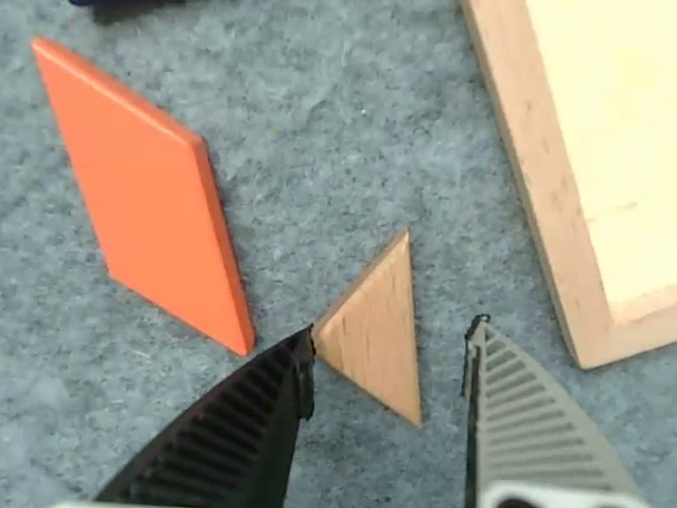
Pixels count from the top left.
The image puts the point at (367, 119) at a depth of 12 centimetres.
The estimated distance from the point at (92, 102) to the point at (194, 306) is 5 centimetres.
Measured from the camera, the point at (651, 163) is 11 centimetres away.
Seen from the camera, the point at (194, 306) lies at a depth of 12 centimetres.
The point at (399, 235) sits 12 centimetres from the camera.
